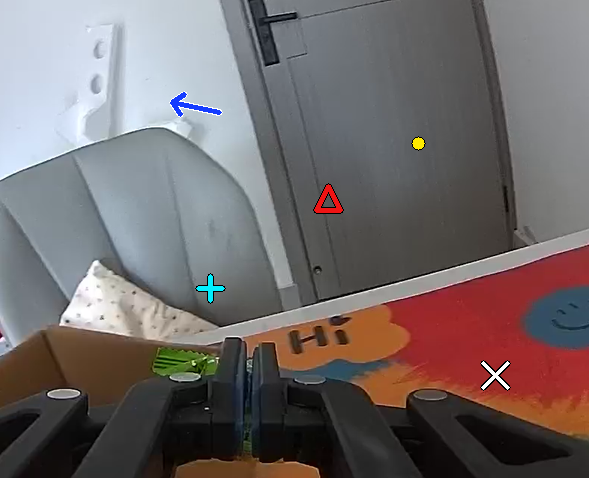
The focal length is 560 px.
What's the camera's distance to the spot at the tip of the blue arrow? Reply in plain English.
The distance between the lens and the spot at the tip of the blue arrow is 5.8ft.

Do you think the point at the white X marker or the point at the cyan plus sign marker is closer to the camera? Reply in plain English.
Comparing how far the point at the white X marker and the point at the cyan plus sign marker are from the camera, the nearer is the point at the white X marker.

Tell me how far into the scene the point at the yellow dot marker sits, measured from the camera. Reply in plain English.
Seen from the camera, the point at the yellow dot marker lies at a depth of 6.2ft.

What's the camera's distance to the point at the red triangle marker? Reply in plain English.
Looking through the camera, the point at the red triangle marker is about 6.3ft away.

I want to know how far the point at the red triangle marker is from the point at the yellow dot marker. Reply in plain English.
The direct distance between the point at the red triangle marker and the point at the yellow dot marker works out to 1.2ft.

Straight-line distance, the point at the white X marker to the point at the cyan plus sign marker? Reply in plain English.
Going straight from the point at the white X marker to the point at the cyan plus sign marker covers 2.1ft.

